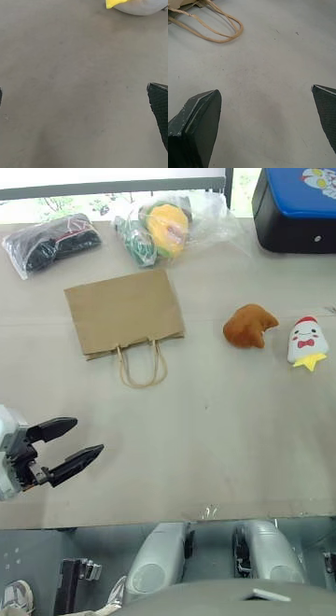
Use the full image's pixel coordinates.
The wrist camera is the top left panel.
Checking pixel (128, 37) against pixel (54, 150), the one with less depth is pixel (54, 150).
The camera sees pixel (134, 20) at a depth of 23 centimeters.
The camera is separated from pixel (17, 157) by 12 centimeters.
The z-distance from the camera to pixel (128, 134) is 15 centimeters.
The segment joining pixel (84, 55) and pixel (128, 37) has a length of 6 centimeters.
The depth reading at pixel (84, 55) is 19 centimeters.
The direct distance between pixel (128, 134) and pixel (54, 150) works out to 5 centimeters.
